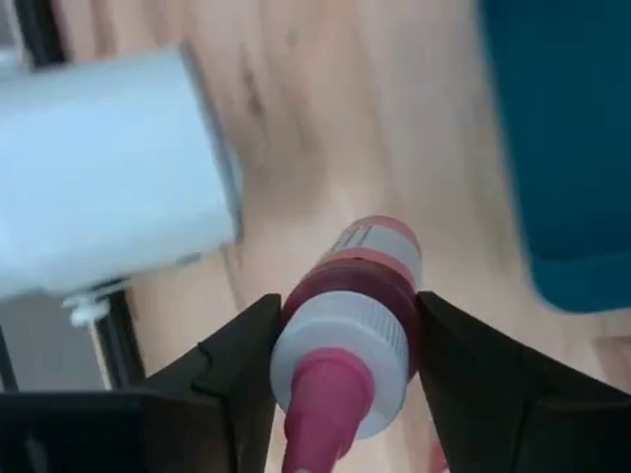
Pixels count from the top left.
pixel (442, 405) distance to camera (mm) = 86
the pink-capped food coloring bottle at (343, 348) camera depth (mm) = 81
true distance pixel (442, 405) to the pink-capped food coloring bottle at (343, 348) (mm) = 25
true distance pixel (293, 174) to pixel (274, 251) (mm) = 55
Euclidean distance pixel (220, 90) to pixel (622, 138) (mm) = 247
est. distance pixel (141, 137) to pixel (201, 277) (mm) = 164
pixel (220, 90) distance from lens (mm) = 295
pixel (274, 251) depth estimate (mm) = 298
